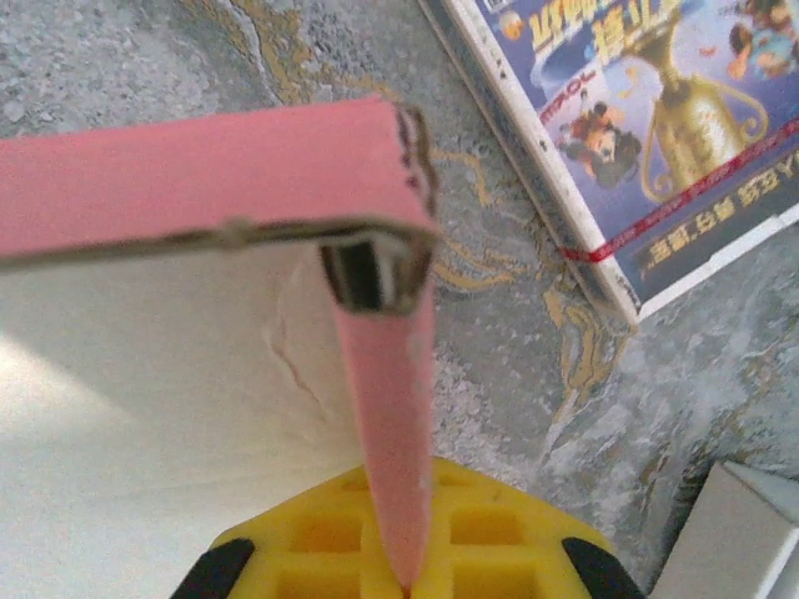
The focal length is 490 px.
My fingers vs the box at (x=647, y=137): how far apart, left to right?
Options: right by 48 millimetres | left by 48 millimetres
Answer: right by 48 millimetres
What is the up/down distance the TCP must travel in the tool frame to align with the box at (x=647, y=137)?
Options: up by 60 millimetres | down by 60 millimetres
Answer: up by 60 millimetres
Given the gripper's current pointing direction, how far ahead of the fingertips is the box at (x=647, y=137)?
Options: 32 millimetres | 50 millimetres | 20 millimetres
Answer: 32 millimetres
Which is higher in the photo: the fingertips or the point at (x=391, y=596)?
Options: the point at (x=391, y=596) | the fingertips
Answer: the fingertips
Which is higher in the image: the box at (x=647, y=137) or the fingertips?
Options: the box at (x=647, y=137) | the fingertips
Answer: the box at (x=647, y=137)
